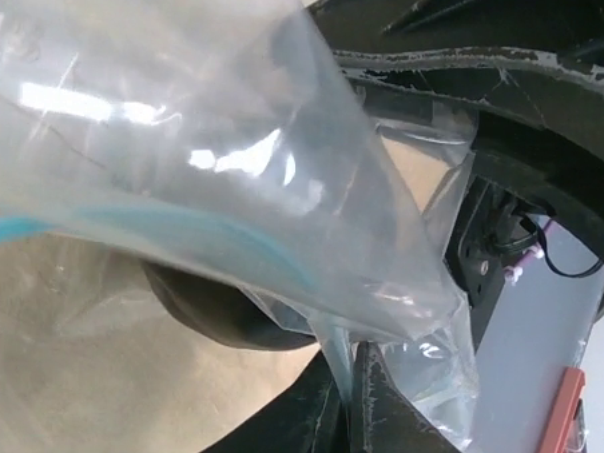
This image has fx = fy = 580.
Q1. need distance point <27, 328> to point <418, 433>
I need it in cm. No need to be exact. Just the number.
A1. 10

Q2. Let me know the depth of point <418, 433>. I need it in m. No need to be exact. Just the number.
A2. 0.08

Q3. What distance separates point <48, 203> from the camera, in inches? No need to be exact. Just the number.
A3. 6

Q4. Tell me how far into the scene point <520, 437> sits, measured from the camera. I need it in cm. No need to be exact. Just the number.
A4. 56

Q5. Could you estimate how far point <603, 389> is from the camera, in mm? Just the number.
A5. 2201

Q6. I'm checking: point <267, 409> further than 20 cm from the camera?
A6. no

